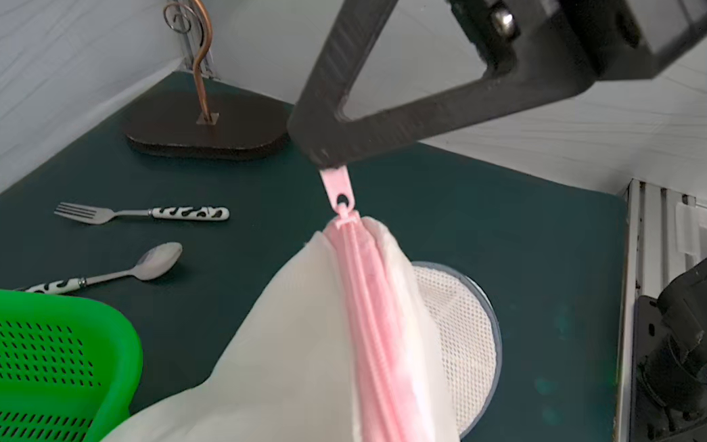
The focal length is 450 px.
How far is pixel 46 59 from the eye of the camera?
0.650 metres

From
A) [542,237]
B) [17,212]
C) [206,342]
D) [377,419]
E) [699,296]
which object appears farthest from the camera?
[17,212]

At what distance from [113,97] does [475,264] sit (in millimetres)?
576

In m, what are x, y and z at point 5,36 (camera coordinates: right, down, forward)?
(-0.386, -0.193, 0.604)

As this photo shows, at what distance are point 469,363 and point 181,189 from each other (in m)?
0.412

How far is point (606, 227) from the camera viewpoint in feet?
1.794

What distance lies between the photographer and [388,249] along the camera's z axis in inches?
4.24

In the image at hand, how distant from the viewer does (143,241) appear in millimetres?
548

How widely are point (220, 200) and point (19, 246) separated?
0.203 meters

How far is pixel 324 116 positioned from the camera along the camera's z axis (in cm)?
13.1

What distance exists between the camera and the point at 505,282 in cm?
49.4

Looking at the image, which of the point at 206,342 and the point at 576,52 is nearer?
the point at 576,52

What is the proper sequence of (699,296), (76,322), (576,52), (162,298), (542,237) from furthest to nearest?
(542,237) → (162,298) → (76,322) → (699,296) → (576,52)

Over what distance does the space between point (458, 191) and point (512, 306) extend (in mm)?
181

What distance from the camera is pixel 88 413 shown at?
408 mm

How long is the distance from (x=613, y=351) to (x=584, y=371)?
4.4cm

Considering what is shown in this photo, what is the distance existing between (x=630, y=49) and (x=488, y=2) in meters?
0.035

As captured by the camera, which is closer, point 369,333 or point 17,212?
point 369,333

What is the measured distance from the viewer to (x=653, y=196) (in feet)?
1.920

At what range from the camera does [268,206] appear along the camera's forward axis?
1.912 ft

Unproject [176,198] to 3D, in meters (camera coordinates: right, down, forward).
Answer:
(-0.206, -0.023, 0.596)

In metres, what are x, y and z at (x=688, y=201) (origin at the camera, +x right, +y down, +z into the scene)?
(0.472, -0.027, 0.578)

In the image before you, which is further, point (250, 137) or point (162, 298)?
point (250, 137)
